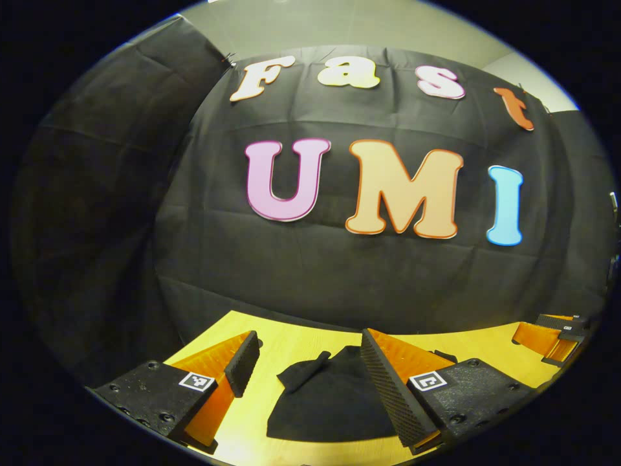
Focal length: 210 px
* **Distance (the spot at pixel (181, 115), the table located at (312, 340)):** 41 inches.
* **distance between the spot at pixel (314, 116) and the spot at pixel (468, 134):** 20 inches.
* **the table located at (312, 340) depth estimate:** 18 inches.
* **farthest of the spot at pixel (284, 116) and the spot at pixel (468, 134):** The spot at pixel (284, 116).
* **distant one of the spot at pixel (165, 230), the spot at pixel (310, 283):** The spot at pixel (165, 230).
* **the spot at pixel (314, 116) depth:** 23 inches.
